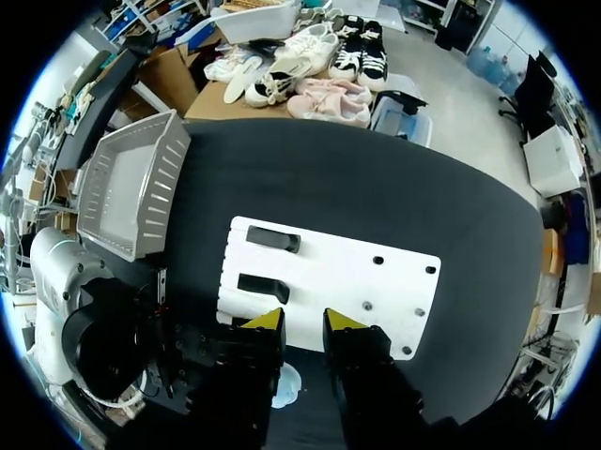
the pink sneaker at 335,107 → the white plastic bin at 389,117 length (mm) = 633
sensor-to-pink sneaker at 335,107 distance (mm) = 440
